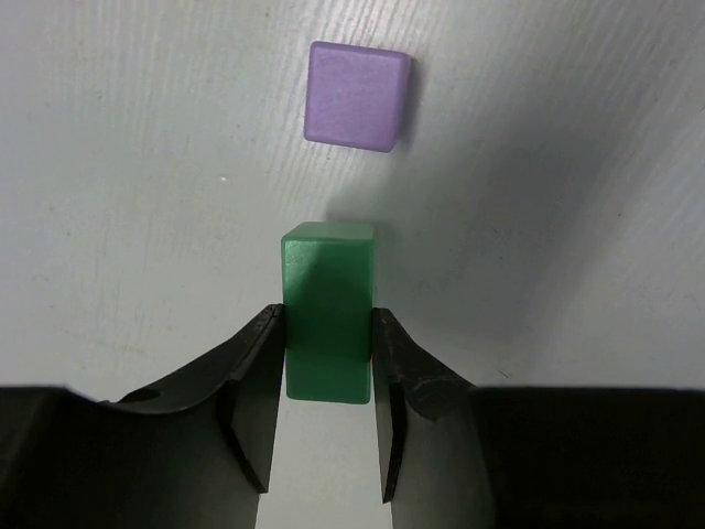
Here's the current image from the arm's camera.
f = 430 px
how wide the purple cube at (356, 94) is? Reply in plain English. Close to 3.0 centimetres.
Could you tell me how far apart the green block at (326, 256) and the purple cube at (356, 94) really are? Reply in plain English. Roughly 5.0 centimetres in a straight line.
